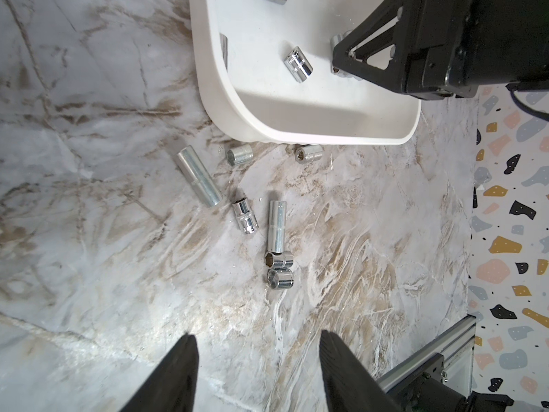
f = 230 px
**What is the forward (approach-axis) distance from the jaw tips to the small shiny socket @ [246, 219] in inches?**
Around 4.6 in forward.

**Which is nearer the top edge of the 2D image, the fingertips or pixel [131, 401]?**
The fingertips are nearer the top of the 2D image than pixel [131, 401].

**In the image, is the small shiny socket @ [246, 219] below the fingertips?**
No.

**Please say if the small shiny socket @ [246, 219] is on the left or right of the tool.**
Left, I think.

